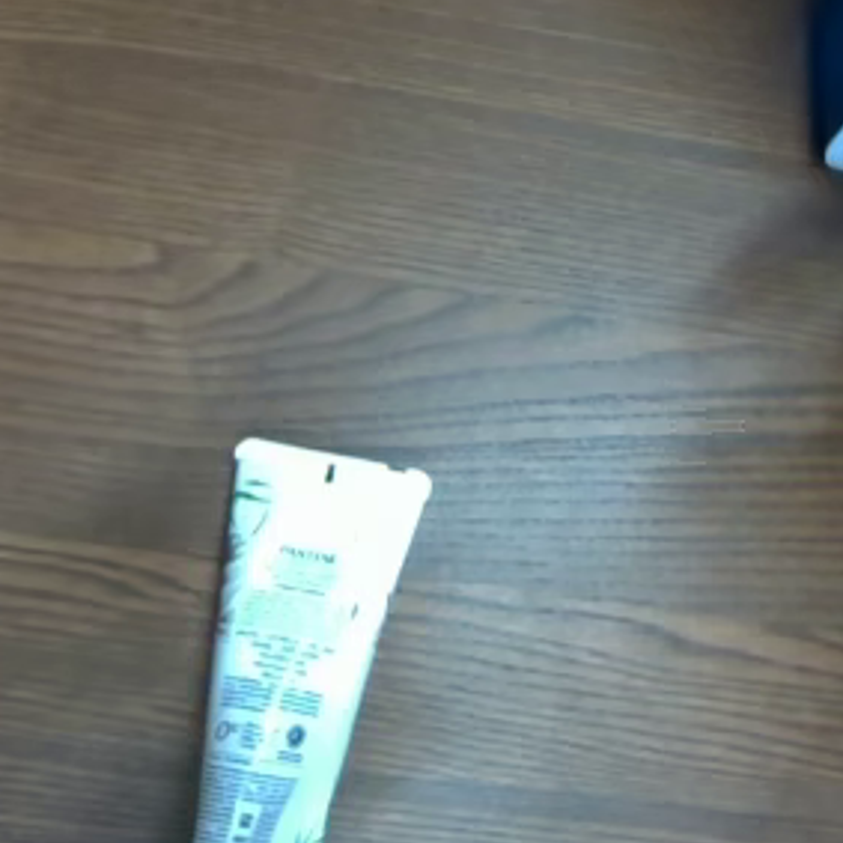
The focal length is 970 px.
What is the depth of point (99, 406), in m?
0.385
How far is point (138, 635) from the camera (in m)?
0.365
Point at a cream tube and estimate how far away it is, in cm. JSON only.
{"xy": [326, 510], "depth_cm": 37.0}
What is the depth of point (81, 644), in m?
0.362
